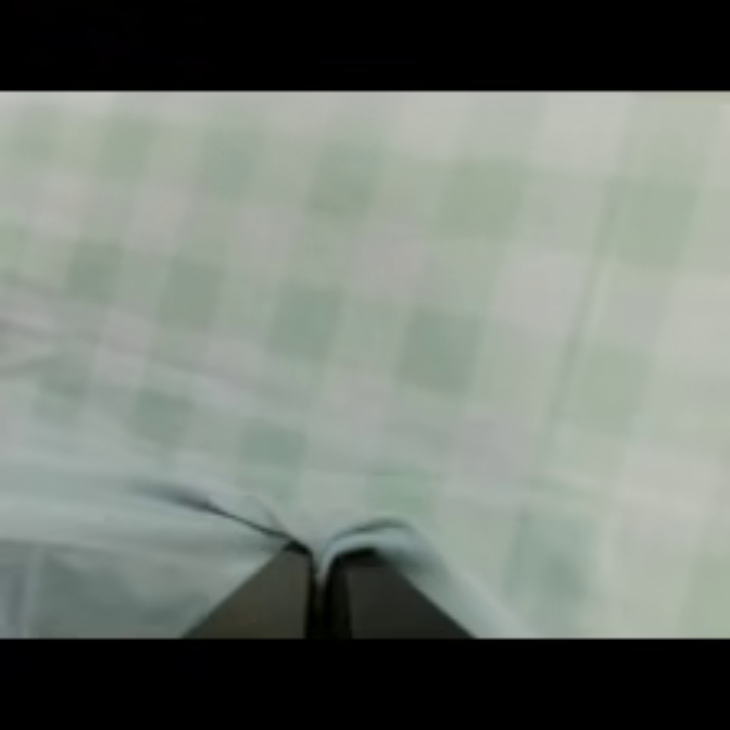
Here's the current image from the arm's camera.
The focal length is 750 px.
Ranking the point at (161, 347) and the point at (532, 239) by distance from the camera, which comes out farther? Reply in plain English.
The point at (161, 347), it's more distant.
Is the point at (415, 262) farther from the camera than the point at (141, 187)?
no
Less than 80 centimeters between the lens and the point at (311, 490)?
yes
what is distance of the point at (545, 360) to the camera
Reply in plain English.
It's 37 centimeters away.
What's the z-distance of the point at (643, 562) from the camera? Reply in plain English.
It's roughly 34 centimeters from the lens.
Please compute the straight-line distance between the point at (415, 262) and the point at (141, 187). Reply in plain English.
That's roughly 20 centimeters.
